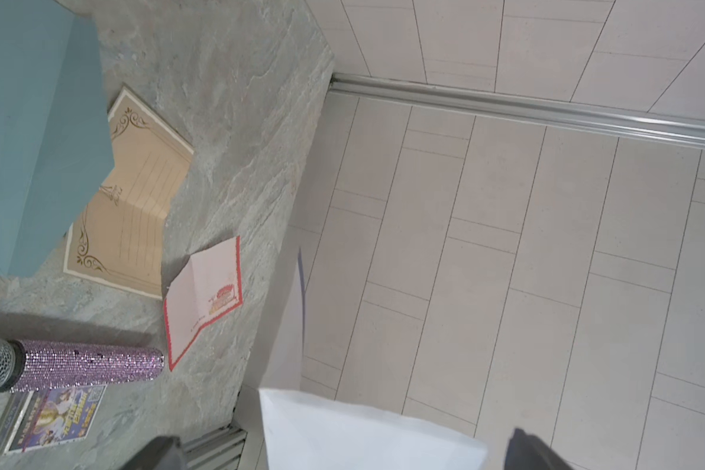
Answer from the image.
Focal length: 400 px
Question: I need to line up with the paper near (113, 253). How far sideways (centimeters)? Write numbers in words.
Answer: left by twenty-four centimetres

Question: How far ahead of your fingertips is the paper near (113, 253), counting only the way the gripper faces (centimeters)? Write numbers in words.
Answer: twenty-nine centimetres

